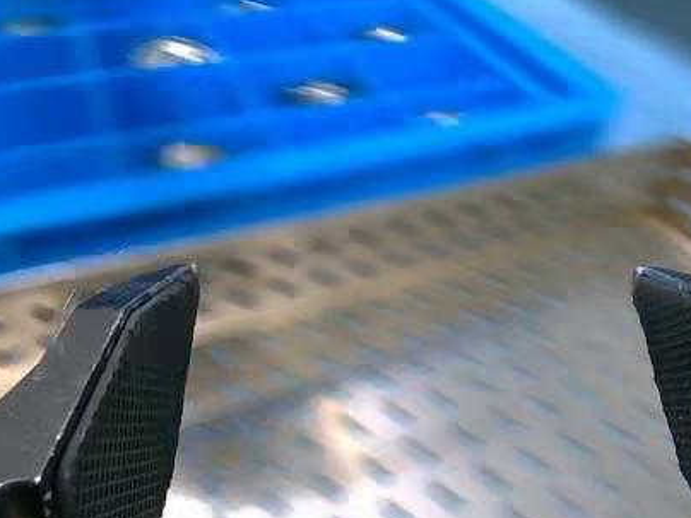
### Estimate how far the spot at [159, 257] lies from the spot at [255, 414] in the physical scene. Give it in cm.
About 5.4 cm, straight-line.

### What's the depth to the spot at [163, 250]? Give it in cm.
It's 19.3 cm away.

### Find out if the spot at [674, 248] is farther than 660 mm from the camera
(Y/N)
N.

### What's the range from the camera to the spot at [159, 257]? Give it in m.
Its depth is about 0.192 m.

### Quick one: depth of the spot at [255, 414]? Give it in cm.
Close to 20.2 cm.

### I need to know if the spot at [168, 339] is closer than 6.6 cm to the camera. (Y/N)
N.

